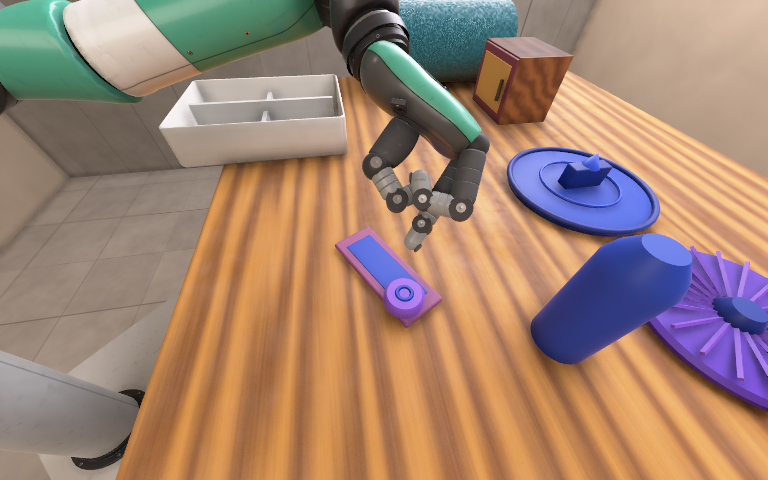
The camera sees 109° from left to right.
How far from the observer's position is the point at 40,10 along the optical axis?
23.4 cm

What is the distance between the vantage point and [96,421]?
0.548 metres

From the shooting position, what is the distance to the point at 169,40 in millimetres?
252

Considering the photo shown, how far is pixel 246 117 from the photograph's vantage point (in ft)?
2.151

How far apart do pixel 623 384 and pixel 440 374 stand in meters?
0.215

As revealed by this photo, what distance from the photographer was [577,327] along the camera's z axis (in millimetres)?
289

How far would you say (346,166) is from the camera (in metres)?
0.611

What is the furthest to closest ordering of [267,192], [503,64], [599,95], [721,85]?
1. [721,85]
2. [599,95]
3. [503,64]
4. [267,192]

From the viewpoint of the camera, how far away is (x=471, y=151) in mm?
247

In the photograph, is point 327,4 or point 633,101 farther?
point 633,101

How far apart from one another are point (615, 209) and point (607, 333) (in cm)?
35.3

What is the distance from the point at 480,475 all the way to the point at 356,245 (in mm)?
314

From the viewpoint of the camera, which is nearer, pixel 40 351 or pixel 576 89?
pixel 576 89

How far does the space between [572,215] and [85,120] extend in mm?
2355

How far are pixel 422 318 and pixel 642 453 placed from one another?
25.7 cm

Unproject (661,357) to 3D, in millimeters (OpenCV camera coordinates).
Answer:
(349, 148, 346)

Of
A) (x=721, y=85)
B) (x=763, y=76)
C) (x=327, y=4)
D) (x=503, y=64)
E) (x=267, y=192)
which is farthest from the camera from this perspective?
(x=721, y=85)

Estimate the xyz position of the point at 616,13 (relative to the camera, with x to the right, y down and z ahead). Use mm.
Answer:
(1248, -1216, 1476)

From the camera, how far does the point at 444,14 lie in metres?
0.782

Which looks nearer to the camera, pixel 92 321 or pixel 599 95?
pixel 599 95

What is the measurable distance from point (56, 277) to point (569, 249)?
1.993 meters

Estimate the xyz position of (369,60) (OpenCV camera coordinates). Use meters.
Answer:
(-0.012, -0.153, 0.235)

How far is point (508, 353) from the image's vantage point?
0.345 metres
